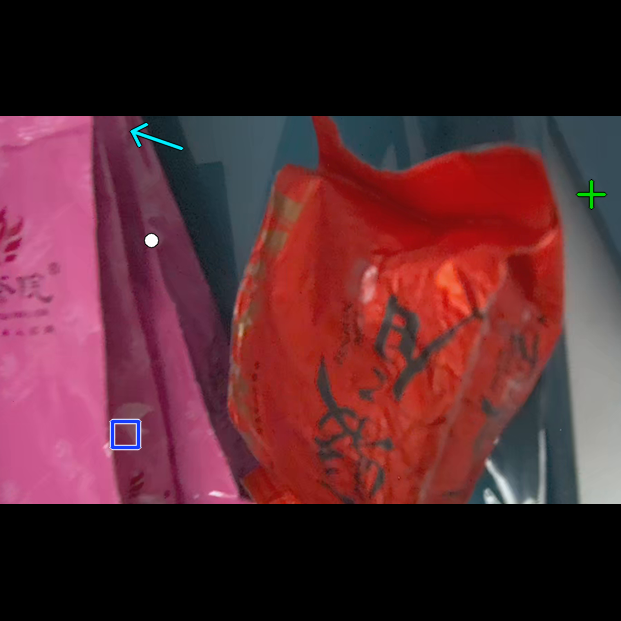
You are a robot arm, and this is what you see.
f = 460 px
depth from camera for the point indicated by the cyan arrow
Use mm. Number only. 133
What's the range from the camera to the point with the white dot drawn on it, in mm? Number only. 135
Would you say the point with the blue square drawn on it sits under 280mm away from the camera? yes
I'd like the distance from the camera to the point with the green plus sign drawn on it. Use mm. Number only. 144
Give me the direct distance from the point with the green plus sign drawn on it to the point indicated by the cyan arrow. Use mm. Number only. 142
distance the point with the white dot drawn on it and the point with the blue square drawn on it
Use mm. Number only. 51
